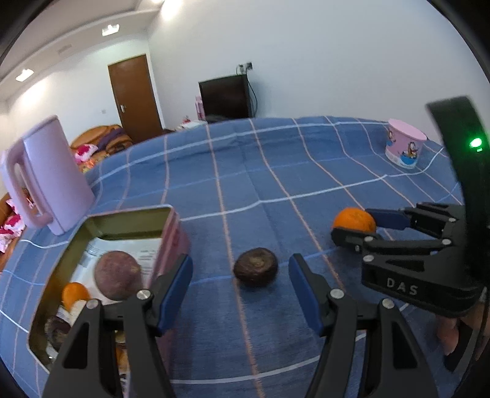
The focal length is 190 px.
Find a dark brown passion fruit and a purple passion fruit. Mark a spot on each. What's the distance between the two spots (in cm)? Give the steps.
Dark brown passion fruit: pixel (256, 267), depth ≈ 14.3 cm
Purple passion fruit: pixel (117, 275), depth ≈ 12.5 cm
Difference across the image ≈ 11.5 cm
Depth difference = 14.3 − 12.5 = 1.8 cm
Total distance = √(difference across the image² + depth difference²) = √(11.5² + 1.8²) = 11.6 cm
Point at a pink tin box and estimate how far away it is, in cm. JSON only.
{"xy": [171, 242], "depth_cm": 15.6}
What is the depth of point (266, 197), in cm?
24.8
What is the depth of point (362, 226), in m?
0.142
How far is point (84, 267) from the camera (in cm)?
17.1
